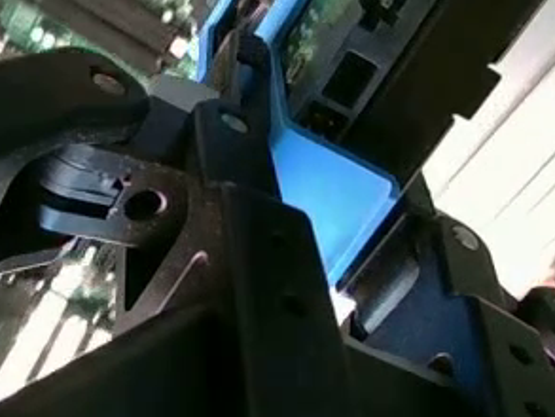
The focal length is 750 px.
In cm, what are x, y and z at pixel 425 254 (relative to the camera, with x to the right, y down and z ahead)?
(2.4, 0.8, 12.4)

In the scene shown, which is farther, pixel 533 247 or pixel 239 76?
pixel 533 247

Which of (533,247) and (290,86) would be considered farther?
(533,247)

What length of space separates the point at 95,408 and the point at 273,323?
2.1 centimetres

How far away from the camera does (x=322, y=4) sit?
0.474 ft

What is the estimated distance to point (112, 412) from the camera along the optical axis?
0.069 meters

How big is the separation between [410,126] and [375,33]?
1.8 centimetres

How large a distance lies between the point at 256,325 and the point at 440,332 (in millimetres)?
39

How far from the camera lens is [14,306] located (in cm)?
49.4

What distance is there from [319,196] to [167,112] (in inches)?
1.25

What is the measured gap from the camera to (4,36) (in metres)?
0.437

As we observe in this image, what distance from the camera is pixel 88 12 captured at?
420 millimetres

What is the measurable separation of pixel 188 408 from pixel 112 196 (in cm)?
4.3

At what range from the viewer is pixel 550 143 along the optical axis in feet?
1.512

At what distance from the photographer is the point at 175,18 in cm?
41.9

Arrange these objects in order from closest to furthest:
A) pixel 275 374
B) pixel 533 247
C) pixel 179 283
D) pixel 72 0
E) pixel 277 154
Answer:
pixel 275 374 → pixel 179 283 → pixel 277 154 → pixel 72 0 → pixel 533 247

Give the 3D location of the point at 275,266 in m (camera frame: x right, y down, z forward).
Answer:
(0.000, 0.007, 0.088)

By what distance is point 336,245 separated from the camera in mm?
137

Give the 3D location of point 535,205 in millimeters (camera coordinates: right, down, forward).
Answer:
(164, -2, 481)

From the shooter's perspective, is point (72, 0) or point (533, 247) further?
point (533, 247)

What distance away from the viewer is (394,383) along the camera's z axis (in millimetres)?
92

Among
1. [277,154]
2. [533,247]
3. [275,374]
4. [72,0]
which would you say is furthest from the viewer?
[533,247]

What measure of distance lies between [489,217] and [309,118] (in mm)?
377
